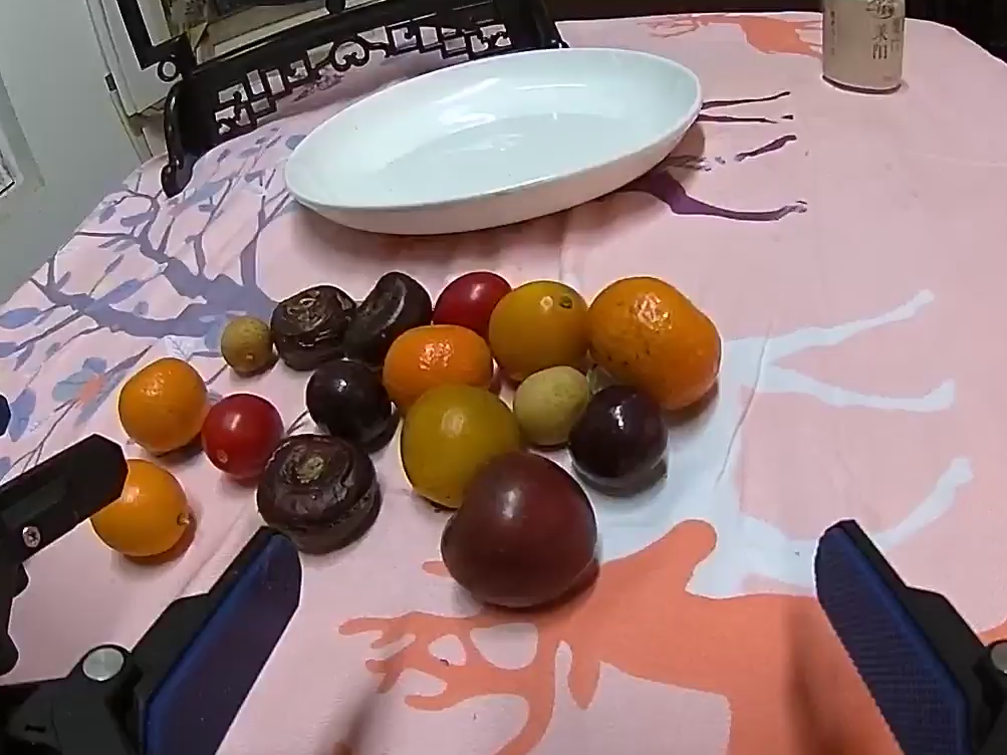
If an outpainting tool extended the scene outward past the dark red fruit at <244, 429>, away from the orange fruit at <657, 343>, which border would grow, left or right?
Left.

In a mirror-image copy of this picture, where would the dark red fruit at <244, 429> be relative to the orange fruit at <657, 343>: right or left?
Right.

